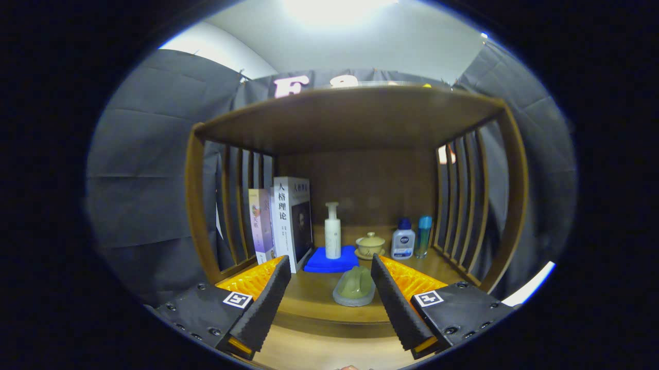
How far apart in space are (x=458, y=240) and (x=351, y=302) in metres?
0.30

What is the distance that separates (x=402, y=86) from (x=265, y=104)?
0.620 feet

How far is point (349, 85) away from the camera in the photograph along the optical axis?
17.0 centimetres

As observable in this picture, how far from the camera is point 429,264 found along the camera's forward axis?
35.7 centimetres

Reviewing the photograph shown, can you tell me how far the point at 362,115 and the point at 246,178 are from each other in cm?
33.7

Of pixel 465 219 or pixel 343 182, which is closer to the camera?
pixel 465 219

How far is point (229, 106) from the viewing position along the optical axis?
0.92 metres

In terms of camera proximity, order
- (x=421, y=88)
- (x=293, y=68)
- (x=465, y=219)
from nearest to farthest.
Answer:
1. (x=421, y=88)
2. (x=465, y=219)
3. (x=293, y=68)

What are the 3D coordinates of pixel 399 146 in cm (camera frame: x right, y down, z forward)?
(19.3, -15.3, 45.4)

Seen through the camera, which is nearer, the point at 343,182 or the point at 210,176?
the point at 343,182

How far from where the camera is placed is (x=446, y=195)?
16.54 inches

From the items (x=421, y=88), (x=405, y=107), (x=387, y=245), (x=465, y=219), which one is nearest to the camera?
(x=421, y=88)

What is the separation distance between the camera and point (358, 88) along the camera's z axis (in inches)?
6.72

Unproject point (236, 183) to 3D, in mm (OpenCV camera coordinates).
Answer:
(-244, -26, 374)

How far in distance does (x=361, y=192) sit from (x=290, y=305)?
407 mm

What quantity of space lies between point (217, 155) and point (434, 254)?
117.0 centimetres

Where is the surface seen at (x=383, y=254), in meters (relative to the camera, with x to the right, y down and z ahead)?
(0.151, 0.219, 0.466)

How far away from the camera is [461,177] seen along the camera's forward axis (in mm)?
321

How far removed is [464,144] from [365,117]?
0.794 ft

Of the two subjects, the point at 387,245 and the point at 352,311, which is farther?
the point at 387,245

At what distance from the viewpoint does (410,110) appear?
219mm

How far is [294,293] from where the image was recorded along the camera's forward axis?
0.28 metres

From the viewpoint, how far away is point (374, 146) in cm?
46.6
